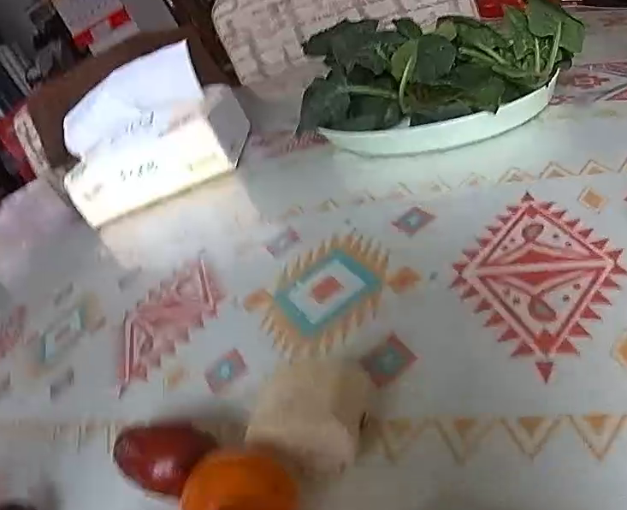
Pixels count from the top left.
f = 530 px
Tell me which of the spot at pixel (411, 293) and the spot at pixel (411, 412) sits nearer to the lens.
That's the spot at pixel (411, 412).
The spot at pixel (239, 384) — depth? A rough figure will do.
Approximately 0.20 m.
Which is the far one, the spot at pixel (589, 53) or the spot at pixel (235, 64)?
The spot at pixel (235, 64), it's more distant.
Seen from the camera, which is farther off, the spot at pixel (104, 114) or the spot at pixel (602, 184)?
That would be the spot at pixel (104, 114).
